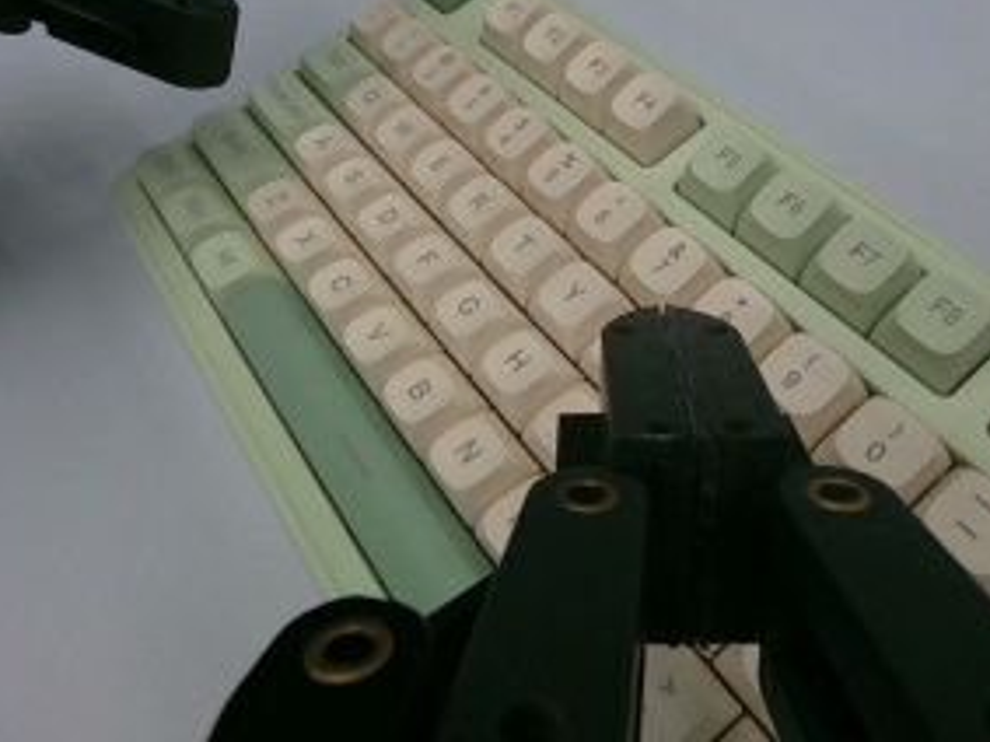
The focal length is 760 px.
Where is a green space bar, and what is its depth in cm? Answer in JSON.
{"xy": [425, 558], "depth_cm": 14.1}
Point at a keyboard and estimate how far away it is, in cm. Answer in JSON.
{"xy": [477, 183], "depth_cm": 18.7}
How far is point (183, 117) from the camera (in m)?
0.275
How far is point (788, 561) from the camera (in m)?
0.064
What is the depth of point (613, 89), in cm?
19.2
